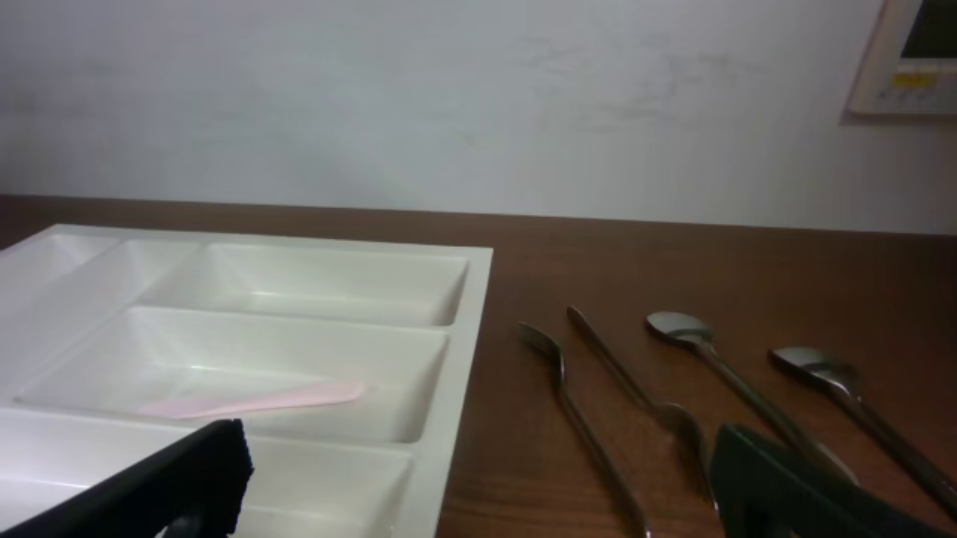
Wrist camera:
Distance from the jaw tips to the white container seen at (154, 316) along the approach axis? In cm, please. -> 23.5 cm.
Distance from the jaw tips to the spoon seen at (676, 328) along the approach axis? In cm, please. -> 27.6 cm.
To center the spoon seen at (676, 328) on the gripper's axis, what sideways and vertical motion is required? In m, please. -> 0.167 m to the right / 0.143 m down.
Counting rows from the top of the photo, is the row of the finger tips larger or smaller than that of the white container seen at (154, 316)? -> Larger.
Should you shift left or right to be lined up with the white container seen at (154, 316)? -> Left.
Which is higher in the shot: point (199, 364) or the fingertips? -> Point (199, 364).
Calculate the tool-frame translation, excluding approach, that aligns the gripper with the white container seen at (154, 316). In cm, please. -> 23.8 cm to the left / 11.0 cm down.
